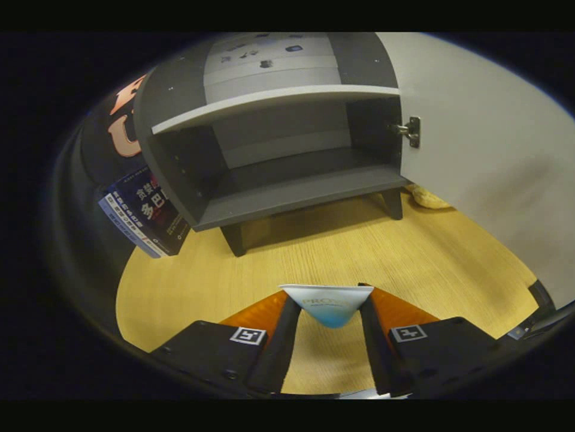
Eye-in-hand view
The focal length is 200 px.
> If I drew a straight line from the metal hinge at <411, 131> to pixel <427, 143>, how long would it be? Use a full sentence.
The Euclidean distance from the metal hinge at <411, 131> to pixel <427, 143> measures 1.8 in.
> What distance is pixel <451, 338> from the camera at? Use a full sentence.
The distance from the camera to pixel <451, 338> comes out to 1.7 in.
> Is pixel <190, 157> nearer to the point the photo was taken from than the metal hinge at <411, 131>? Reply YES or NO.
NO
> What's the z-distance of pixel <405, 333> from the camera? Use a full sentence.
From the viewpoint of this photo, pixel <405, 333> is 2.3 in away.
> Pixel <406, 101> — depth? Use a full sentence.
Pixel <406, 101> appears at a camera distance of 9.5 in.
